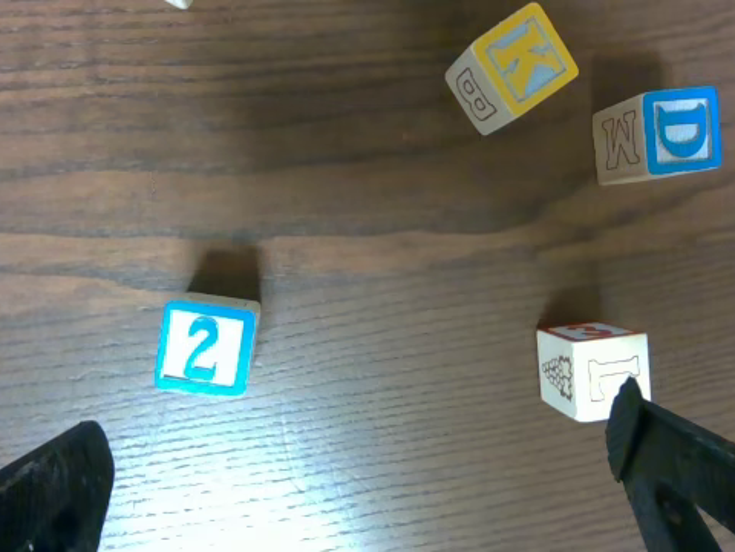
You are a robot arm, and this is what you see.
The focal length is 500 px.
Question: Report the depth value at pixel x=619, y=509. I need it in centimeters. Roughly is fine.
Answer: 22 centimetres

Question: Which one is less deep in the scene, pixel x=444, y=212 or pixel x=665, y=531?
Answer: pixel x=665, y=531

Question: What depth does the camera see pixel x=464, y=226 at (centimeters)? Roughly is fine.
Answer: 20 centimetres

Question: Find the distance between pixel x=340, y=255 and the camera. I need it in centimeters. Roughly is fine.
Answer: 20 centimetres

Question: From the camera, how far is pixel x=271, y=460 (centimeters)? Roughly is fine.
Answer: 20 centimetres

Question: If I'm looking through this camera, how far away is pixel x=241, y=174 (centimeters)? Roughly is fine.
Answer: 19 centimetres

